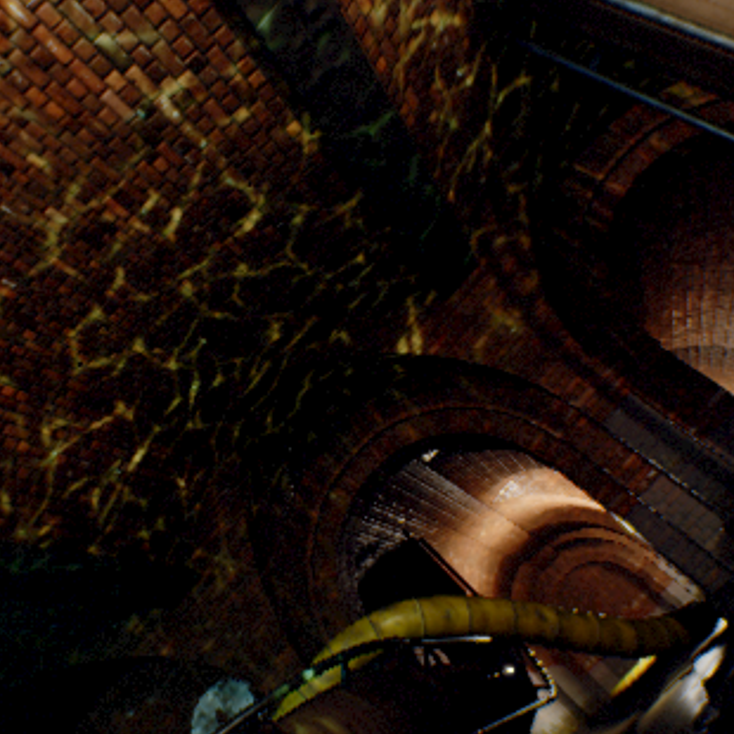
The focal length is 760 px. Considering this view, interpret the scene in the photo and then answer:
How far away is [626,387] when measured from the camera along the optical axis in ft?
30.0

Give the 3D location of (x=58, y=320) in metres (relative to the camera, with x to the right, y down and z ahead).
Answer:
(-2.47, -0.36, 5.72)

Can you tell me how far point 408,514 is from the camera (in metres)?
14.2

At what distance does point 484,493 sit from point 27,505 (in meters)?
11.7

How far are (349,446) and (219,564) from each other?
89.3 inches

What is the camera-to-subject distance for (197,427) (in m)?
7.94

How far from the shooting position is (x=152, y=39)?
463 centimetres

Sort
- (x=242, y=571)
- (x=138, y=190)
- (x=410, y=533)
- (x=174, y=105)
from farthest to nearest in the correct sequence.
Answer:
(x=410, y=533) > (x=242, y=571) > (x=138, y=190) > (x=174, y=105)

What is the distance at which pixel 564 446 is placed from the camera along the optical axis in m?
9.33

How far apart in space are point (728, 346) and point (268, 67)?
16.7 meters

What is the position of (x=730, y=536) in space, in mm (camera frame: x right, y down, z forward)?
(3623, 1730, 8356)

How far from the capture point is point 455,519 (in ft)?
53.1

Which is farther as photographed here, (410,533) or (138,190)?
(410,533)

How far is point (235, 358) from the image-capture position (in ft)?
25.3

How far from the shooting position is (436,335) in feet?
30.2

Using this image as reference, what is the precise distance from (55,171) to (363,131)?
8.26 feet

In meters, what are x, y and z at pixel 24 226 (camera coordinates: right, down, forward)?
(-2.40, -0.98, 5.00)

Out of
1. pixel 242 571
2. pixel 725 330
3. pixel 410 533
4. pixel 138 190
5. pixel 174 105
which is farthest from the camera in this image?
pixel 725 330

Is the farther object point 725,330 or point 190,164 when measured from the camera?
point 725,330

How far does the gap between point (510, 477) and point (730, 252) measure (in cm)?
628

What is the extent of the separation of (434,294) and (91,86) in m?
5.18

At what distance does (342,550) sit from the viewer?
32.9 ft

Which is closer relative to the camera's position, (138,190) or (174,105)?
(174,105)
